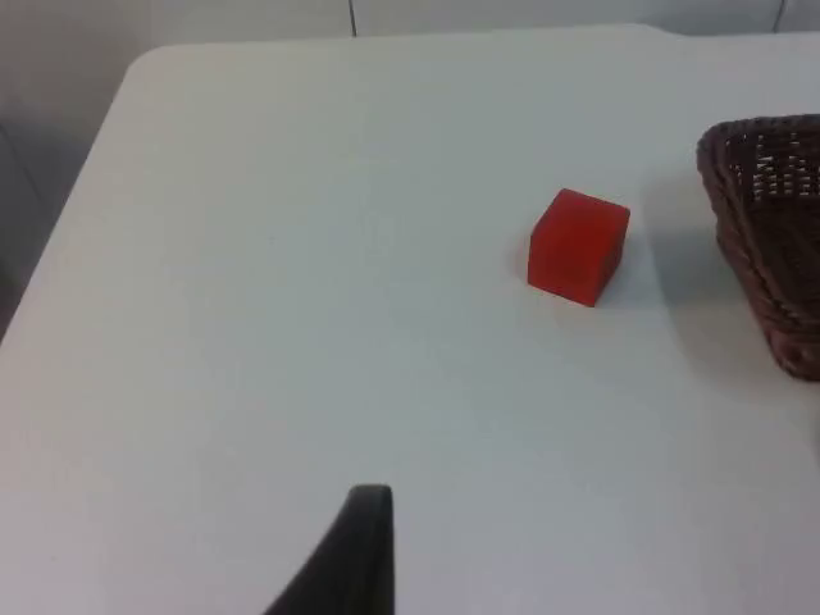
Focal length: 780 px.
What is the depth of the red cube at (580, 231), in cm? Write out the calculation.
True span ≈ 6.9 cm
Edges: (559, 295), (593, 196)
Span in the image = √((593 - 559)² + (295 - 196)²) = 105 px
Depth = focal length × true span / span in the image = 780 × 6.9 / 105 = 51.3 cm
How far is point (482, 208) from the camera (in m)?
0.592
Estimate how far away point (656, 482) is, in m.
0.436
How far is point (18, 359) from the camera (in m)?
0.520
